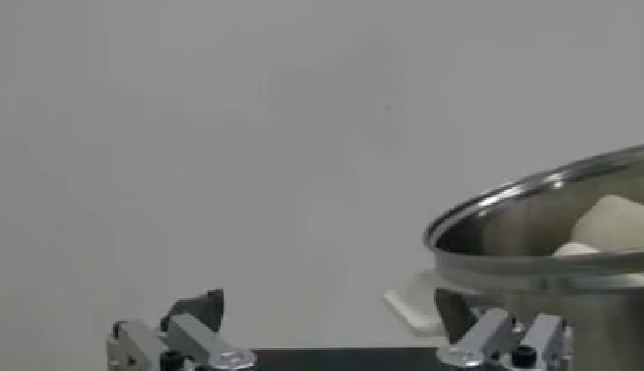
Could you estimate how far the point at 25,194 is from the camera? (Unit: meters) Return JSON.
Answer: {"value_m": 0.617}
Would you say the point at 104,45 lies more than 0.2 m from where the camera is? Return JSON.
Answer: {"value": true}
Please report the distance between the lens and the point at 580,126. (Unit: meters) Return JSON.
Answer: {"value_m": 0.681}
What distance separates the point at 25,194 from the point at 580,126? (Unit: meters) Return JSON.
Answer: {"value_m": 0.690}
What's the camera depth reading for the point at 263,163? (Unit: meters) Return JSON.
Answer: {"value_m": 0.644}
Find the distance between the point at 330,65 and the point at 489,175. (Unit: meters) Return JSON.
Answer: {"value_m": 0.243}
What's the distance from my viewpoint to the point at 33,289? (Unit: meters) Return JSON.
Answer: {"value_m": 0.625}
